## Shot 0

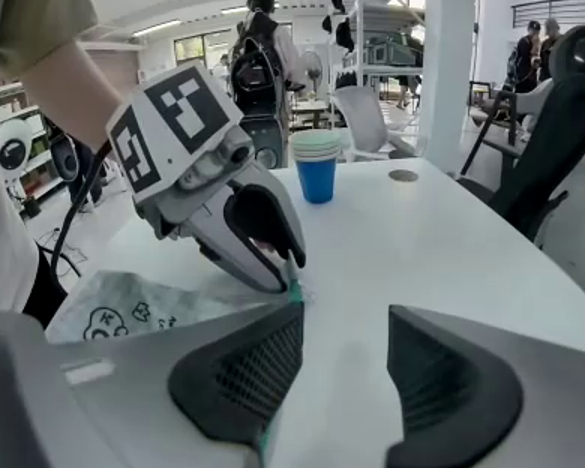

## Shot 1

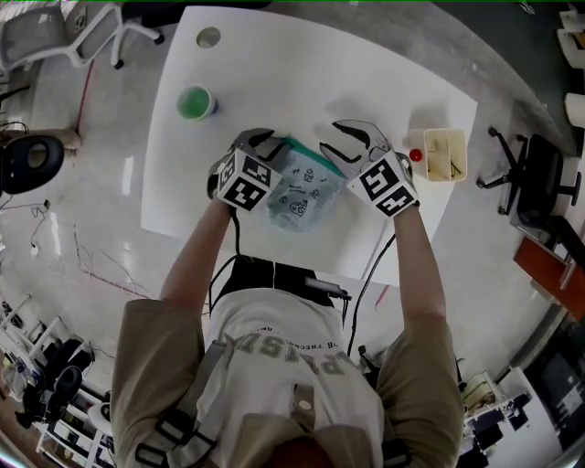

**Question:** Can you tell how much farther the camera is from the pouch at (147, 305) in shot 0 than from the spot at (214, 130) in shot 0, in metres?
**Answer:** Around 0.027 meters.

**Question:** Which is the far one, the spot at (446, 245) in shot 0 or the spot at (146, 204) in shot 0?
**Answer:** The spot at (446, 245) in shot 0.

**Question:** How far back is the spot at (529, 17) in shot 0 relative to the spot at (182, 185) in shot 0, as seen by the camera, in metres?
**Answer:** Around 1.478 meters.

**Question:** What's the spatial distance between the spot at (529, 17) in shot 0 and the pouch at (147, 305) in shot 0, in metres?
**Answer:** Around 6.762 meters.

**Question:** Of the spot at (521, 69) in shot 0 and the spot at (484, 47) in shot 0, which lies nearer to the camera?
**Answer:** The spot at (521, 69) in shot 0.

